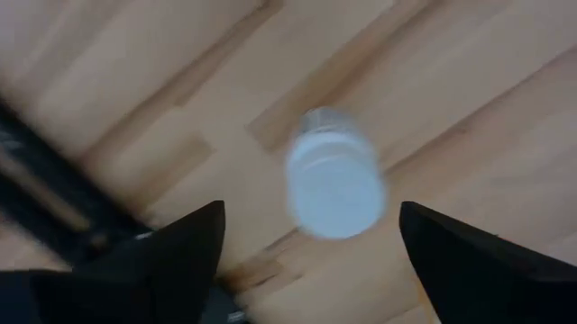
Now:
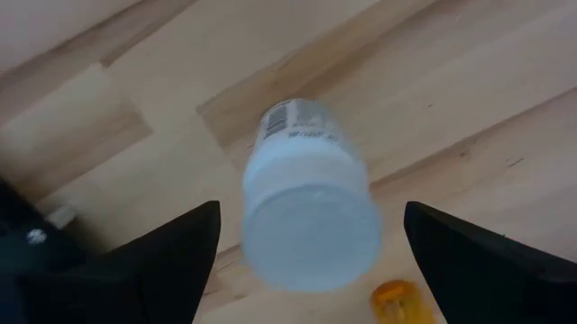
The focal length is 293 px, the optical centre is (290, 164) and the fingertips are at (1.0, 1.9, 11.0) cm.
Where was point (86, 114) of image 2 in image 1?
[168, 144]
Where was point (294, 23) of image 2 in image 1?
[312, 50]
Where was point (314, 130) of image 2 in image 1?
[331, 127]
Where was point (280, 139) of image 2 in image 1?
[309, 137]
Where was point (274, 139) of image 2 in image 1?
[305, 138]
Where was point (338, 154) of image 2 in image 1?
[348, 141]
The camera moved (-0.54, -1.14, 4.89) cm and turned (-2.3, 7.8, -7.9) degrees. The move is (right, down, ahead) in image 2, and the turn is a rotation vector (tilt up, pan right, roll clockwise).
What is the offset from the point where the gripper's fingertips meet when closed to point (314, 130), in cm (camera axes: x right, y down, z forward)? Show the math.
Same point in image 1: (331, 127)
Lens distortion: small, but the point shifts too little to triangulate reliably
Depth ≈ 11.3 cm
Right of the camera = (x − centre x) × depth ÷ focal length = (314 − 290) × 11.3 ÷ 293 = 0.9 cm
Down from the camera = (y − centre y) × depth ÷ focal length = (130 − 164) × 11.3 ÷ 293 = -1.3 cm
Offset = (right, down, depth) − fingertips = (0.9, -1.3, 11.3) − (1.0, 1.9, 11.0) = (-0.1, -3.2, 0.3) cm
Between the fingers? no
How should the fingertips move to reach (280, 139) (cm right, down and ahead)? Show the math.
Same point in image 1: (309, 137)
Lens distortion: small
With the camera's turn undone = (309, 137) rotated by (2.3, -7.8, 7.9) degrees = (274, 125)
Shift in y = 125 − 139 = -14 px
Pixels from centre = 125 − 164 = -39 px
Depth = (focal length × move down − pixels from centre × move ahead) ÷ shift = (293 × (-1.14) − (-39) × 4.89) ÷ (-14) = (-334.02 − (-190.71)) ÷ (-14) = -143.31 ÷ (-14) = 10.2 cm
Right of the camera = (x − centre x) × depth ÷ focal length = (280 − 290) × 10.2 ÷ 293 = -0.3 cm
Down from the camera = (y − centre y) × depth ÷ focal length = (139 − 164) × 10.2 ÷ 293 = -0.9 cm
Offset = (right, down, depth) − fingertips = (-0.3, -0.9, 10.2) − (1.0, 1.9, 11.0) = (-1.3, -2.8, -0.8) cm
Between the fingers? no
